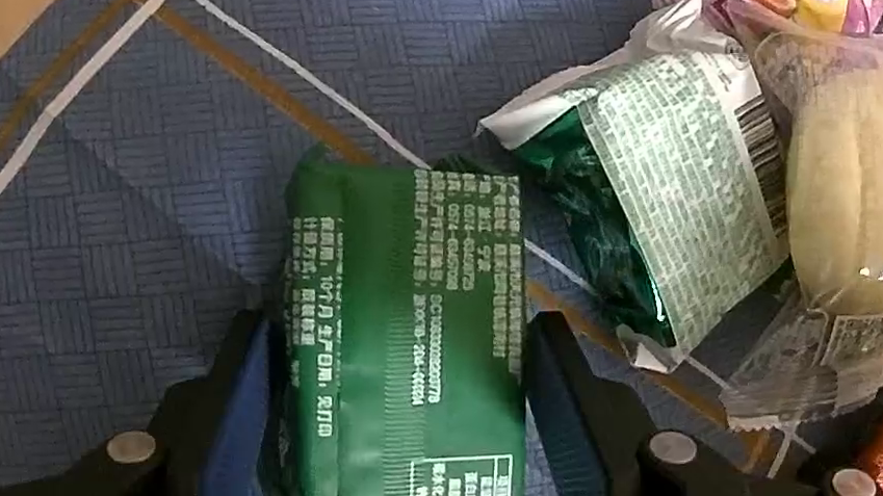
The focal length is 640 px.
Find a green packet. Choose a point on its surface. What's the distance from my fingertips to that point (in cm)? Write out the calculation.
Where the fingertips would meet: pixel (393, 329), depth ≈ 13.1 cm
Green packet: pixel (399, 423), depth ≈ 10.3 cm
Ahead = object depth - fingertip depth = 10.3 - 13.1 = -2.8 cm
Right of the fingertips ≈ 0.1 cm
Down from the fingertips ≈ 1.0 cm
Straight-line distance = √(ahead² + right² + down²) = √((-2.8)² + 0.1² + 1.0²) = 3.0 cm
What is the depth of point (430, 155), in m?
0.14
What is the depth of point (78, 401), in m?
0.11
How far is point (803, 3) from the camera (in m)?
0.14
